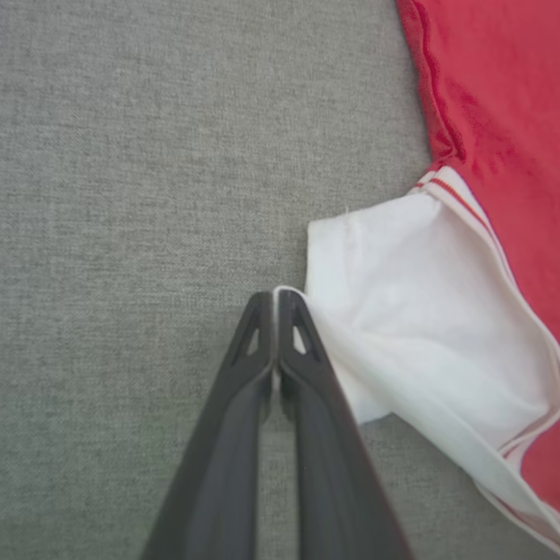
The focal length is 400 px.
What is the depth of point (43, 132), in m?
0.123
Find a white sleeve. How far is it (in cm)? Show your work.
Position in the image: (414, 324)
Edges: (375, 205), (525, 530)
Apparent size = sqrt((525 - 375)^2 + (530 - 205)^2) = 358 px
Physical size: about 13.0 cm
Depth = focal length * physical size / apparent size = 400 * 13.0 / 358 = 14.5 cm
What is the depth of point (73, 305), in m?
0.117
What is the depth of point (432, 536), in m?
0.141
